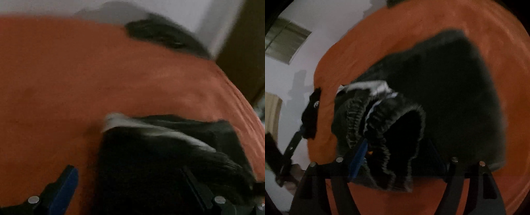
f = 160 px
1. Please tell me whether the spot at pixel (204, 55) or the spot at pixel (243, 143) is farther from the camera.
The spot at pixel (204, 55).
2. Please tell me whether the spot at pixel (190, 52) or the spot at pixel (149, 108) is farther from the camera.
The spot at pixel (190, 52).
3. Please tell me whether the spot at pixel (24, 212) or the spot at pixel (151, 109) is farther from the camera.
The spot at pixel (151, 109).
